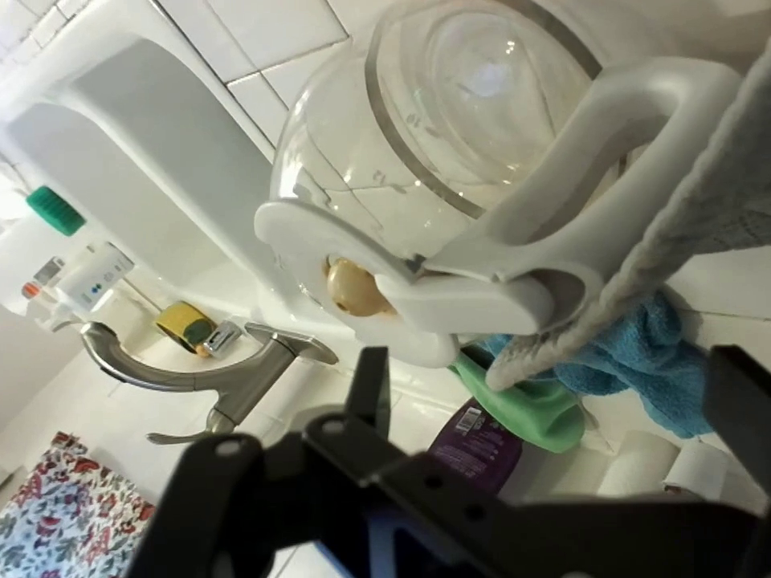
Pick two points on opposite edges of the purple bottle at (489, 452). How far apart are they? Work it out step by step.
True span ≈ 8.7 cm
Opposite edges: (447, 423), (513, 469)
Span in the image = √((513 - 447)² + (469 - 423)²) = 80 px
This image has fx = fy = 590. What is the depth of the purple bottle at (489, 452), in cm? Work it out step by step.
Depth = focal length · true span / span in the image = 590 · 8.7 / 80 = 64.2 cm
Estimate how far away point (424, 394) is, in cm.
76.4
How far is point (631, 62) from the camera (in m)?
0.23
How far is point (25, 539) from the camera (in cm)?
90.3
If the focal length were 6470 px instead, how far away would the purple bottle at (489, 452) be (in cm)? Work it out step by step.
Depth = focal length · true span / span in the image = 6470 · 8.7 / 80 = 703.6 cm
